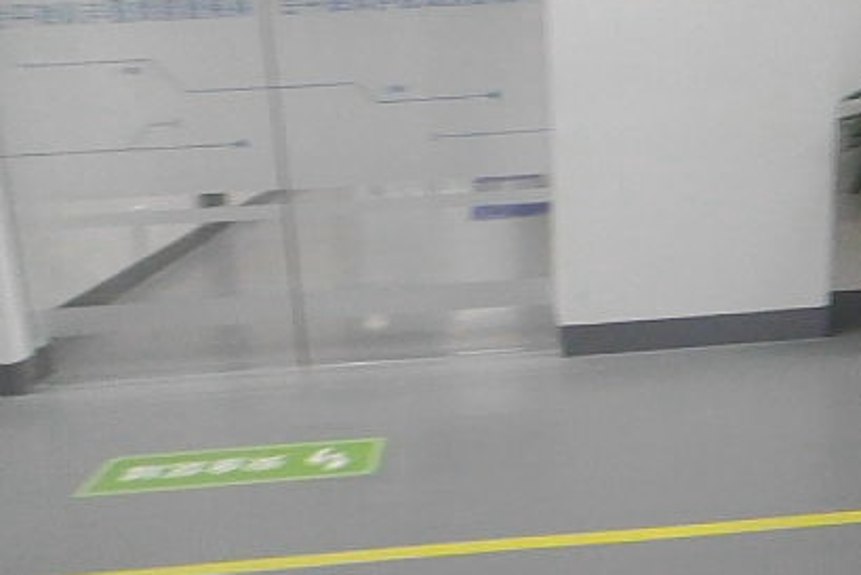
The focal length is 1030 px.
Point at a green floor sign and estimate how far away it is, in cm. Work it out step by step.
Location: (329, 458)
Edge pixels: (94, 477), (380, 455)
Size in pixels = sqrt((380 - 94)^2 + (477 - 455)^2) = 287 px
Physical size ≈ 74.6 cm
Distance from the camera = focal length * physical size / size in pixels = 1030 * 74.6 / 287 = 267.7 cm
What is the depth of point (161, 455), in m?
2.85
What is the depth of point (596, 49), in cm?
332.9
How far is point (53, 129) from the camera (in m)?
3.32
